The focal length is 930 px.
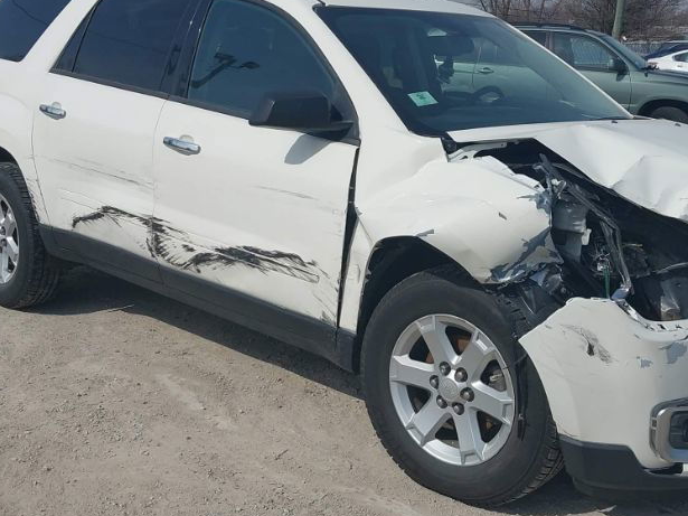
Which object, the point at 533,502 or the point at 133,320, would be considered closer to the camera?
the point at 533,502

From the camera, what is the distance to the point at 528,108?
428cm

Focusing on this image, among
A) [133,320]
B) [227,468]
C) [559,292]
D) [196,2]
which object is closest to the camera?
[559,292]

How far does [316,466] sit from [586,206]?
155 centimetres

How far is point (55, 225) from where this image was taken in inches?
205

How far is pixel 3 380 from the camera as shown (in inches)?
186

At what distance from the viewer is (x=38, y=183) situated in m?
5.26

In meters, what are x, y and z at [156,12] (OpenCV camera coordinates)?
(-0.97, -1.27, 4.82)

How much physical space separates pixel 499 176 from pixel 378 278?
67 centimetres

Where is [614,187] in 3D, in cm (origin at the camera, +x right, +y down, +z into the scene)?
(100, -26, 337)

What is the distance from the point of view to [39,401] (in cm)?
448

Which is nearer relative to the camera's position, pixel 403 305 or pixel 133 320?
pixel 403 305

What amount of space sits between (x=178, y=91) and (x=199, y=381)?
57.1 inches

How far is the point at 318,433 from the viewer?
4.19 metres

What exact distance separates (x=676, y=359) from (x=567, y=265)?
1.71 ft

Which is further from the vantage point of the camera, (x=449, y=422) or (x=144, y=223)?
(x=144, y=223)

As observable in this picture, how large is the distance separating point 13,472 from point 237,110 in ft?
5.94

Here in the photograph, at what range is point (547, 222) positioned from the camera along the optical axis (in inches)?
126

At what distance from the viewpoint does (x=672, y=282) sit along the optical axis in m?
3.29

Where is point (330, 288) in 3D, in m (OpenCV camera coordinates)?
(-0.05, 0.13, 3.86)

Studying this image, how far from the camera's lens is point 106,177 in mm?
4803

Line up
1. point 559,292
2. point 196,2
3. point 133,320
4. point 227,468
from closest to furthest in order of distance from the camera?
1. point 559,292
2. point 227,468
3. point 196,2
4. point 133,320

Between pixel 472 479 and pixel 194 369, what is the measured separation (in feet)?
6.33
